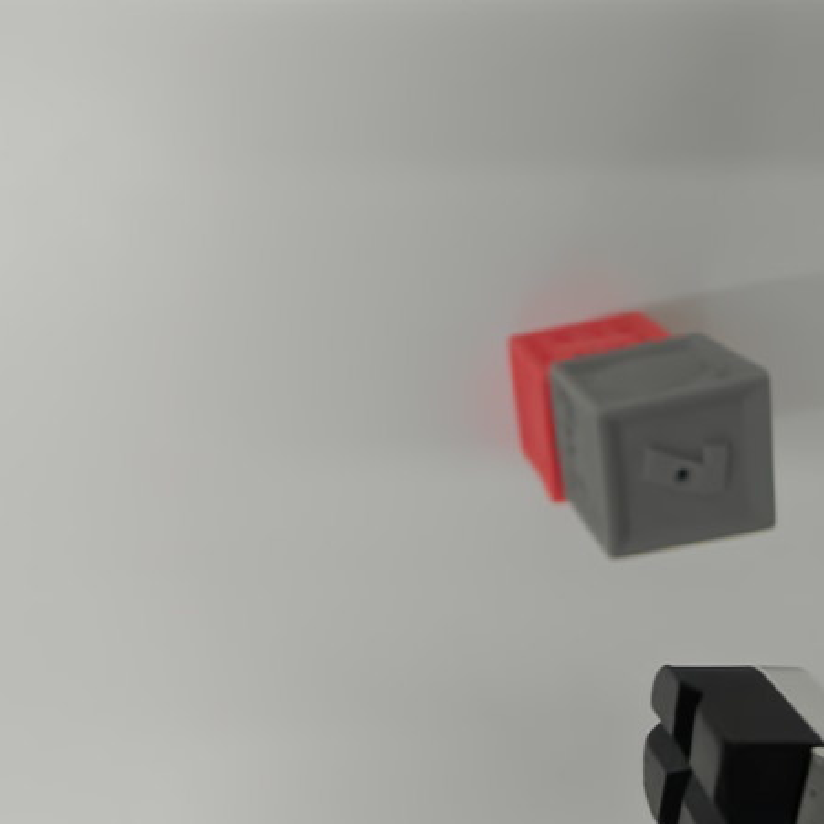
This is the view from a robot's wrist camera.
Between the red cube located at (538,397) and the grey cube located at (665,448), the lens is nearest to the grey cube.
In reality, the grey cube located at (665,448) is 7.2 cm wide.
